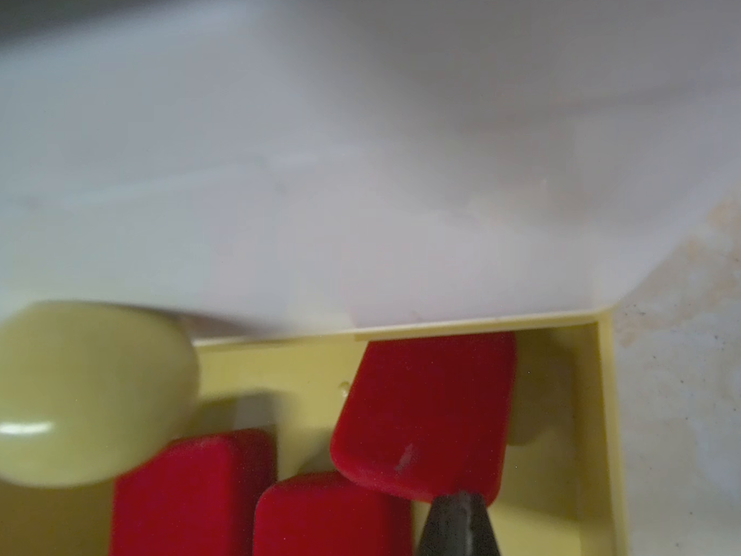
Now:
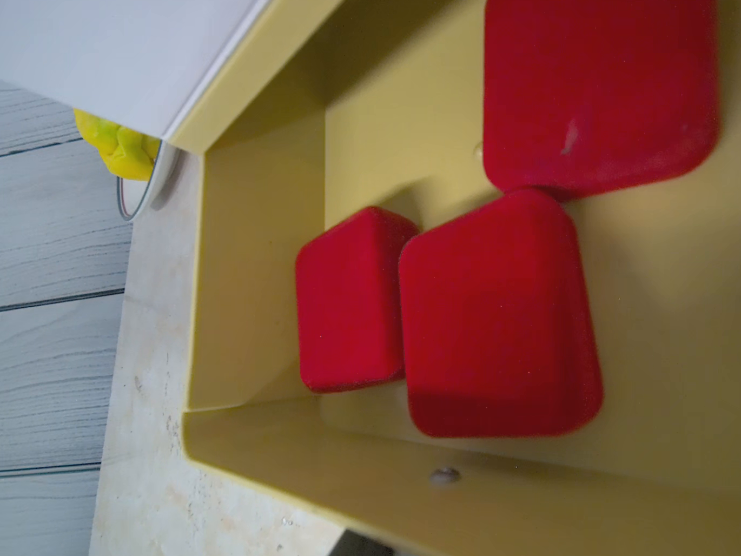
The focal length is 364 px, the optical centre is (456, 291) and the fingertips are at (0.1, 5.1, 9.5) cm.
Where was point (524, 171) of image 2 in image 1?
[367, 471]
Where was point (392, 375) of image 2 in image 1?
out of view
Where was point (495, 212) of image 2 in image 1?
[341, 498]
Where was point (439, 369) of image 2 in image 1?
out of view
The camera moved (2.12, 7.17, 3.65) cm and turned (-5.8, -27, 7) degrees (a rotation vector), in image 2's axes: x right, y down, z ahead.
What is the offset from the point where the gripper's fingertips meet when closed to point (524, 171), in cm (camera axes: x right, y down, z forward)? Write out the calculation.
Match in image 1: (367, 471)
Lens distortion: small, but non-square pixels can throw off triangulation
Depth by eye: about 8.6 cm
Right of the camera = (x - centre x) * depth / focal length = (524 - 456) * 8.6 / 364 = 1.6 cm
Down from the camera = (y - centre y) * depth / focal length = (171 - 291) * 8.6 / 364 = -2.8 cm
Offset = (right, down, depth) - fingertips = (1.6, -2.8, 8.6) - (0.1, 5.1, 9.5) = (1.5, -7.9, -0.9) cm
Is that point where the fingertips would close? no
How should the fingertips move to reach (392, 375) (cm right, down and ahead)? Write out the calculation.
Match in image 1: out of view, so can't triangulate
Depth by eye: about 11.6 cm
Right of the camera: about -2.0 cm
Down from the camera: about 2.5 cm
Offset = (right, down, depth) - fingertips = (-2.0, 2.5, 11.6) - (0.1, 5.1, 9.5) = (-2.1, -2.6, 2.1) cm
Is that point where the fingertips would close? no
